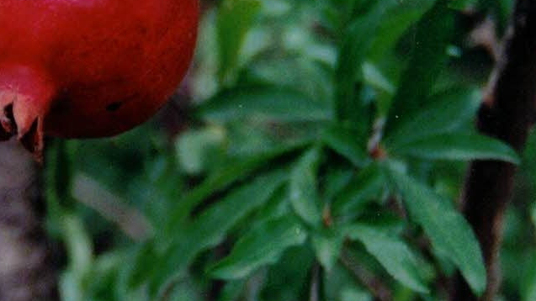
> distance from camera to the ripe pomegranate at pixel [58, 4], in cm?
around 48.5 centimeters
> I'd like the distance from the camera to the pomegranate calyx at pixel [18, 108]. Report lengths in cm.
around 48.6 centimeters
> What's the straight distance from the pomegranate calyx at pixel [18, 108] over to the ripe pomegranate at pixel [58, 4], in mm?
around 34 millimeters
